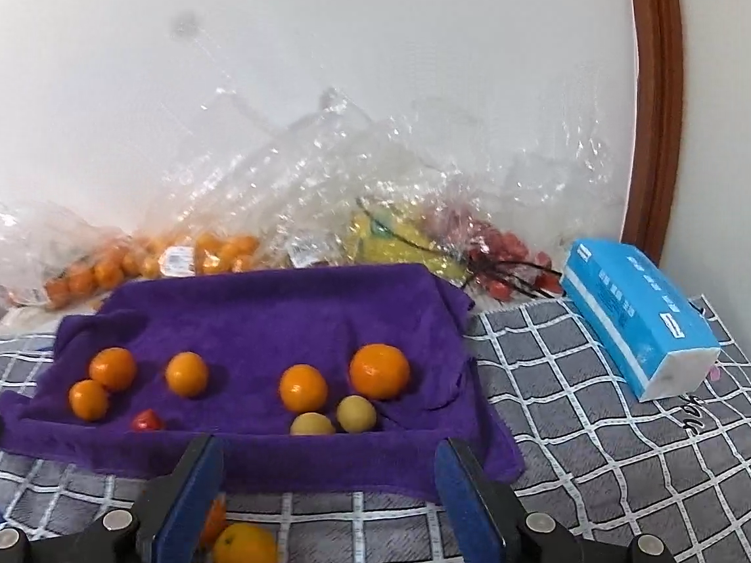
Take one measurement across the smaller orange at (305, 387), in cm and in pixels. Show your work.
Actual size ≈ 3.3 cm
Edges: (278, 391), (326, 385)
Apparent size = sqrt((326 - 278)^2 + (391 - 385)^2) = 48 px
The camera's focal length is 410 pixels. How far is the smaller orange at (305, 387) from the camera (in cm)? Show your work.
Distance from the camera = focal length * actual size / apparent size = 410 * 3.3 / 48 = 28.2 cm
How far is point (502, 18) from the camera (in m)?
0.349
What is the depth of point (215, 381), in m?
0.315
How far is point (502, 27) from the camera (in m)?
0.357
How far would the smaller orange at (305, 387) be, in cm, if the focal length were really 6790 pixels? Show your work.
Distance from the camera = focal length * actual size / apparent size = 6790 * 3.3 / 48 = 466.8 cm
